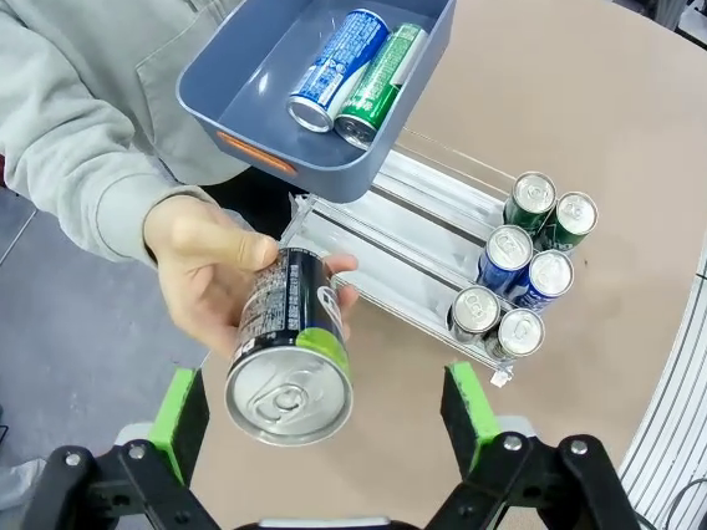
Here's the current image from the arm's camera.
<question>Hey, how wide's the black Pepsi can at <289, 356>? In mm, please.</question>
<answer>47</answer>
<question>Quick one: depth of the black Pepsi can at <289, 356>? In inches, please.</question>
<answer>7.2</answer>
